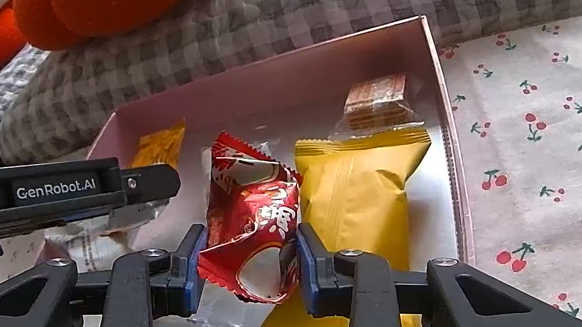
Does nudging the yellow pouch at x=355, y=201 on its right side, as the camera sees it, move it farther or closer, relative to the red candy wrapper at x=252, y=216?
Answer: Closer
Does moving the red candy wrapper at x=252, y=216 a short way to the right in the image take it farther from the yellow pouch at x=355, y=201?
Answer: No
